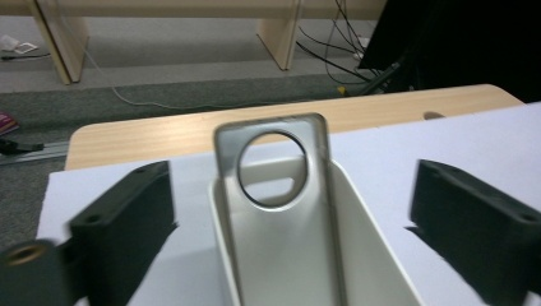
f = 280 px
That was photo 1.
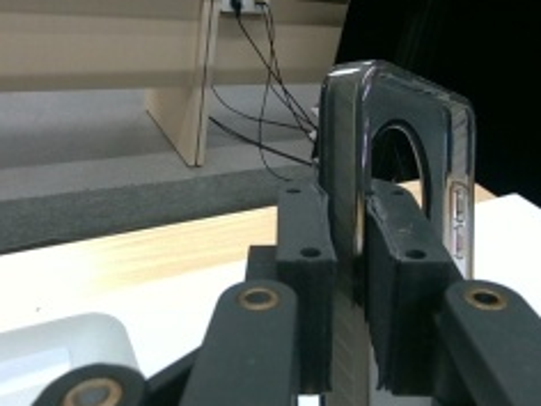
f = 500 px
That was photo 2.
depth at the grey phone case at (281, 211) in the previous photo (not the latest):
196 mm
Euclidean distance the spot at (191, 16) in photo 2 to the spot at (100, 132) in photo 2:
707 mm
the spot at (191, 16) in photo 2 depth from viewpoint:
1610 mm
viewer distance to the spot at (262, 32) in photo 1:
2009 mm
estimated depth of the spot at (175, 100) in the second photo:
1952 mm
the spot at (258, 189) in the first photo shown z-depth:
205 mm
